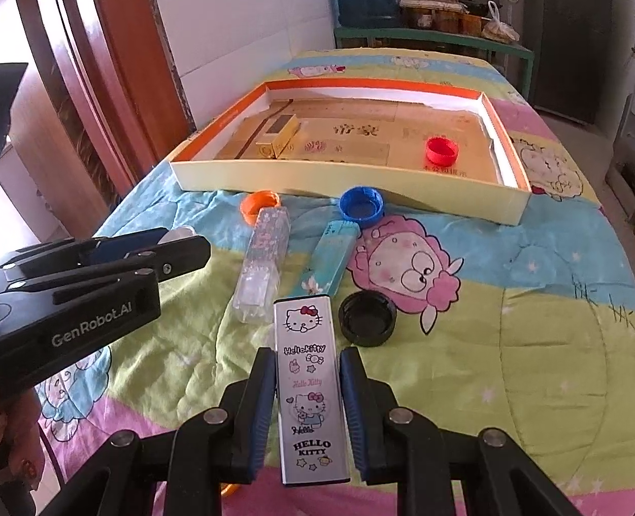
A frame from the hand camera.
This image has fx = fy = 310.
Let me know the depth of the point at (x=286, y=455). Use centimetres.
Approx. 9.5 centimetres.
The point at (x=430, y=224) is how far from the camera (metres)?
Approx. 0.206 metres.
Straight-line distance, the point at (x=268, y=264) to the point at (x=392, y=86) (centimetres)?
Approx. 31.2 centimetres.
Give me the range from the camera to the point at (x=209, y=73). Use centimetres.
Approx. 41.9 centimetres.
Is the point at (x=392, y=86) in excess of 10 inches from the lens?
Yes.
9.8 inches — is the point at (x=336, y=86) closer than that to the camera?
No.
